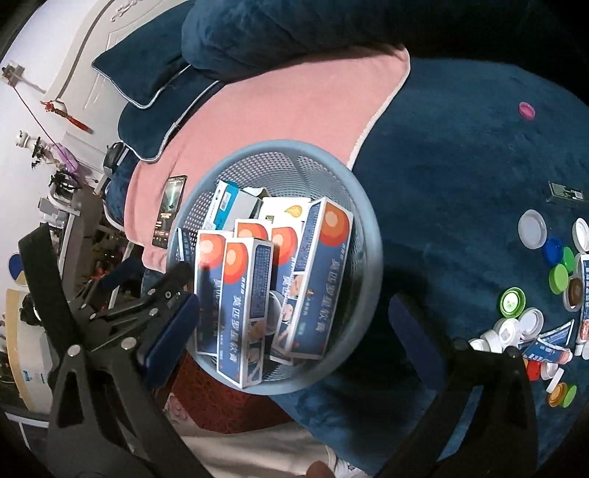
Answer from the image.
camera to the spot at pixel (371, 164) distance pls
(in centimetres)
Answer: 25.3 centimetres
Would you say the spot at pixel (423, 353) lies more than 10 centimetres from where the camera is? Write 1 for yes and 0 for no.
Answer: 0
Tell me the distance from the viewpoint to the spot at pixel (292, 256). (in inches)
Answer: 7.6 inches
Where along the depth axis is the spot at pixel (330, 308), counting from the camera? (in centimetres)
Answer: 16.8 centimetres
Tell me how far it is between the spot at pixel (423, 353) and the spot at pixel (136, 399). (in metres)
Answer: 0.101 metres
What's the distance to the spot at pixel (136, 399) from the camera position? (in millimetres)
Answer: 39 millimetres
